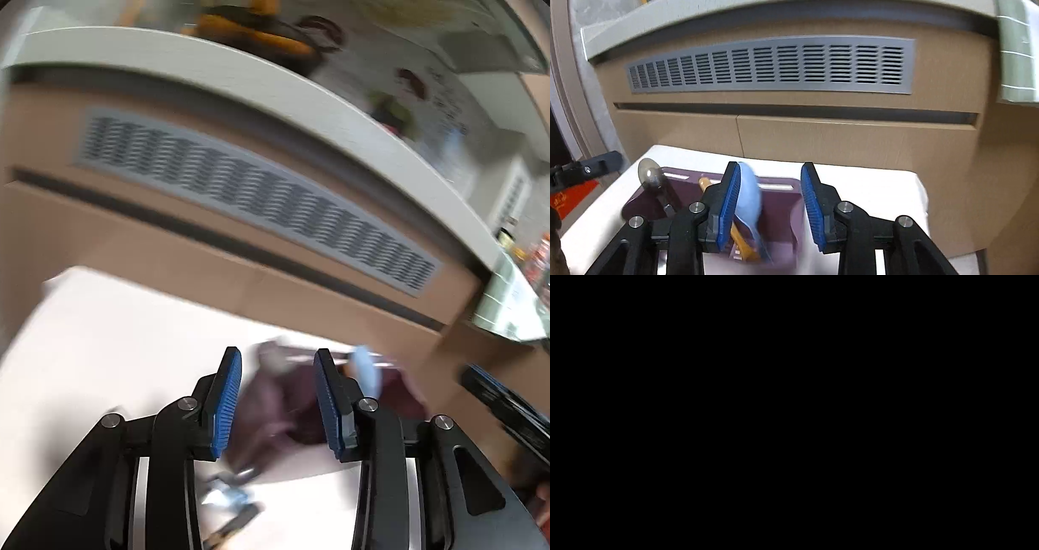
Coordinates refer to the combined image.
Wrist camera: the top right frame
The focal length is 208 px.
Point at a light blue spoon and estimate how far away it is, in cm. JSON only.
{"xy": [749, 199], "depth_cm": 18.5}
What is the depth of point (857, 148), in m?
0.318
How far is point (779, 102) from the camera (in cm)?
32.8
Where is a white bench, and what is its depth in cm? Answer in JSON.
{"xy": [873, 189], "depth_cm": 28.4}
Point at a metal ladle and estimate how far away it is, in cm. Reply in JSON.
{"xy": [649, 172], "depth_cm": 20.4}
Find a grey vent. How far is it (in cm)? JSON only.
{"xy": [771, 67], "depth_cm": 30.6}
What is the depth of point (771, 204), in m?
0.193
